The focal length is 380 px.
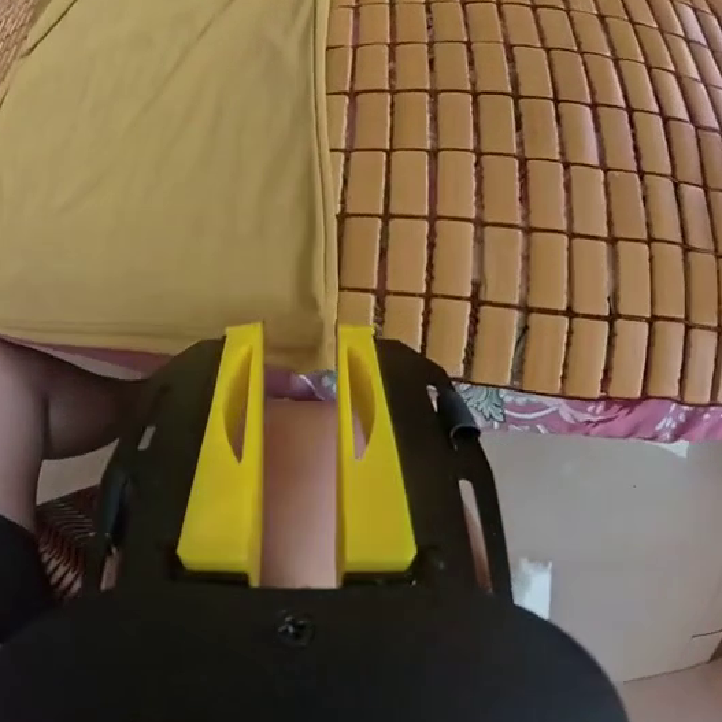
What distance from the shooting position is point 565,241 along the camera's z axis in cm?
19.2

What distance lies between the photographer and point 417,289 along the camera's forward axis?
0.207 metres

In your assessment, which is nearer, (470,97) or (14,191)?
(470,97)

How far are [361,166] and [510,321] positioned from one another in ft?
0.403

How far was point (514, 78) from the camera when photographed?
19.1 centimetres

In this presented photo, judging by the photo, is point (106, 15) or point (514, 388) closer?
point (514, 388)

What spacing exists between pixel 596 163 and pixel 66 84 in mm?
490

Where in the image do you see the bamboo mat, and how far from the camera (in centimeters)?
[596,136], 18.5 centimeters

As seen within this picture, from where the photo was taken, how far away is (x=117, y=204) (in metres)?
0.240

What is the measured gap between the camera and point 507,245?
0.198 meters

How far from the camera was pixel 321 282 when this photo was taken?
21.2 centimetres

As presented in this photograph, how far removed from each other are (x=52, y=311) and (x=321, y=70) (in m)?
0.289

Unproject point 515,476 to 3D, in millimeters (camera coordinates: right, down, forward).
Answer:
(314, 231, 733)

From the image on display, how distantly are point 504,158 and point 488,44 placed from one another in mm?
88

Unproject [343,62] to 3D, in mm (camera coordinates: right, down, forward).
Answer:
(-5, -198, 208)

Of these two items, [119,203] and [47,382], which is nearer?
[119,203]

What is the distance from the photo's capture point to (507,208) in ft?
0.645

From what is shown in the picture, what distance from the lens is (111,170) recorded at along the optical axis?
24.1 cm
